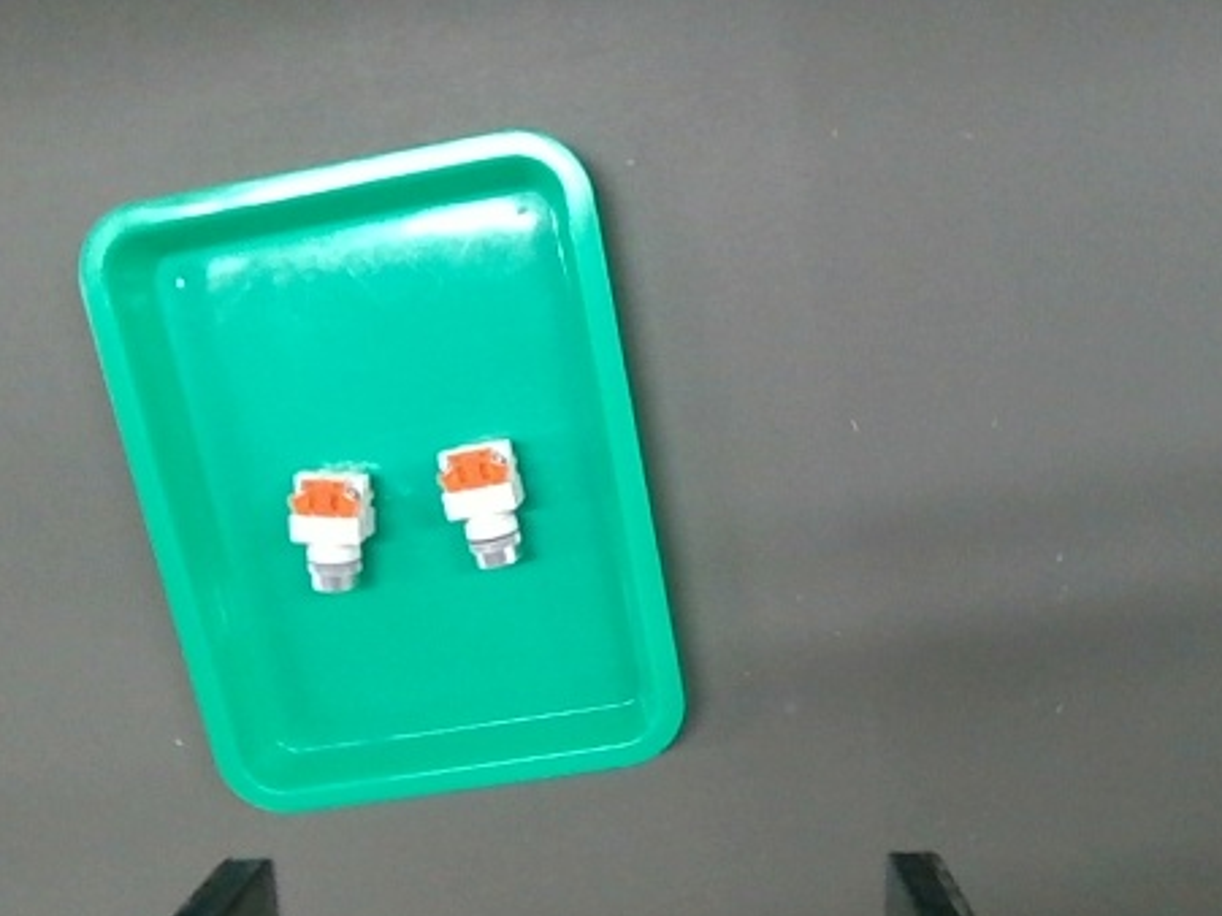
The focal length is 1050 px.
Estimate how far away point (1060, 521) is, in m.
0.559
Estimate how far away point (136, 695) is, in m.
0.608
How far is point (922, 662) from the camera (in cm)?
58.0
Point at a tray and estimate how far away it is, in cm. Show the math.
Position in the image: (564, 329)
Endpoints: (325, 170), (442, 793)
Span in the image = √((442 − 325)² + (793 − 170)²) = 634 px
True span ≈ 33.3 cm
Distance = focal length × true span / span in the image = 1050 × 33.3 / 634 = 55.1 cm
